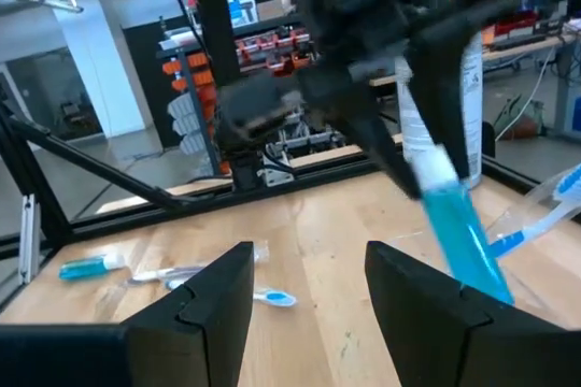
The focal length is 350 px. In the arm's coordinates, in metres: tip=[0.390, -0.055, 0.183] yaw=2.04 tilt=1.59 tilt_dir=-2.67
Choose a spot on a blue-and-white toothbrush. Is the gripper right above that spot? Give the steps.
Blue-and-white toothbrush: pixel (575, 183)
Going straight down, the gripper lands: below the picture
Offset right in the picture ≈ 0.151 m
Offset up in the picture ≈ 0.086 m
Picture right, in the arm's axes = (cos(yaw), sin(yaw)) = (cos(2.04), sin(2.04)) = (-0.452, 0.892)
Picture up, in the arm's axes = (-sin(yaw), cos(yaw)) = (-0.892, -0.452)
Move = offset right * picture right + offset up * picture up = 0.151 * (-0.452, 0.892) + 0.086 * (-0.892, -0.452) = (-0.145, 0.096) m
Target = tip + move = (0.390, -0.055) + (-0.145, 0.096) = (0.245, 0.041) m
Length of the move = sqrt((-0.145)^2 + 0.096^2) = 0.174 m
Lined up (within 0.02 m)? 0.174 >= 0.02, so no
